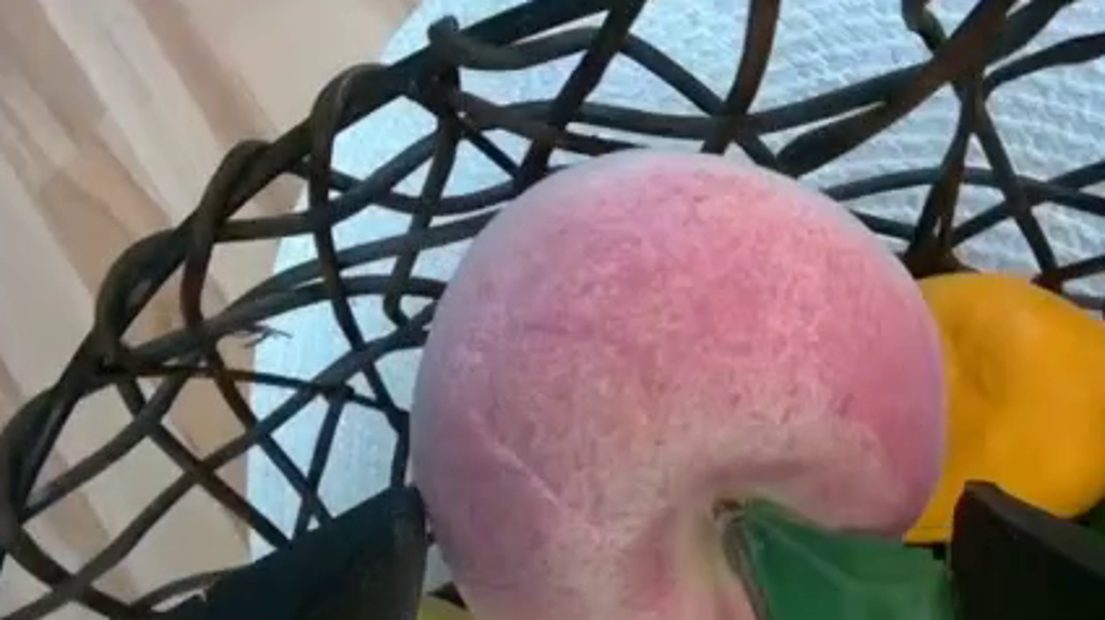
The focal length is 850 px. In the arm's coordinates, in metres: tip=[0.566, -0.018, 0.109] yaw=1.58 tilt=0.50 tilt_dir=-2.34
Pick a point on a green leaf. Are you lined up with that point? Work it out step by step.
Green leaf: pixel (861, 613)
Spot straight below the gripper: (709, 538)
Error right in the image ≈ 0.019 m
Error up in the image ≈ -0.006 m
Image right, in the arm's axes = (cos(yaw), sin(yaw)) = (cos(1.58), sin(1.58)) = (-0.009, 1.000)
Image up, in the arm's axes = (-sin(yaw), cos(yaw)) = (-1.000, -0.009)
Move = error right · image right + error up · image up = 0.019 · (-0.009, 1.000) + (-0.006) · (-1.000, -0.009) = (0.006, 0.019) m
Goal = tip + move = (0.566, -0.018) + (0.006, 0.019) = (0.572, 0.001) m
Length of the move = √(0.006² + 0.019²) = 0.01992 m
Lined up (within 0.02 m)? 0.01992 < 0.02, so yes
